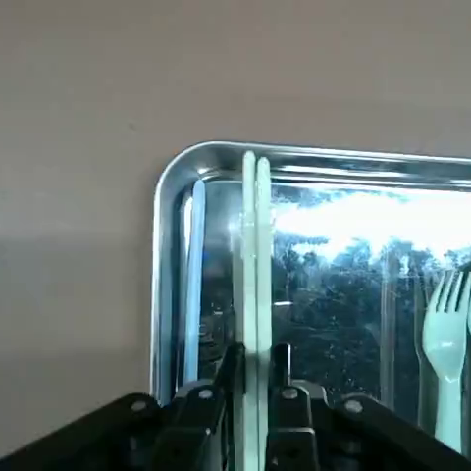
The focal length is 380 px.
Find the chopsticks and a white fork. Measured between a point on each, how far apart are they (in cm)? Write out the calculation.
Chopsticks: at (255, 255), depth ~ 15.7 cm
White fork: at (444, 340), depth ~ 20.0 cm
Difference in the image plane ~ 10.7 cm
Depth difference = 20.0 - 15.7 = 4.3 cm
Distance = sqrt(difference in the image plane**2 + depth difference**2) = sqrt(10.7**2 + 4.3**2) = 11.5 cm
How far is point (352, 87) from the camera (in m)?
0.204
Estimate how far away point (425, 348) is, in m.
0.200
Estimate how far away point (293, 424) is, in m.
0.090
